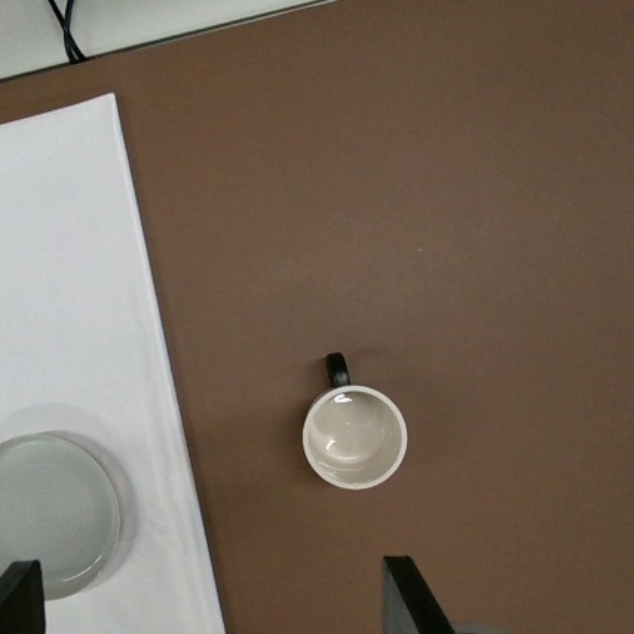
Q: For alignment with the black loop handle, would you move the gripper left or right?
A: Right.
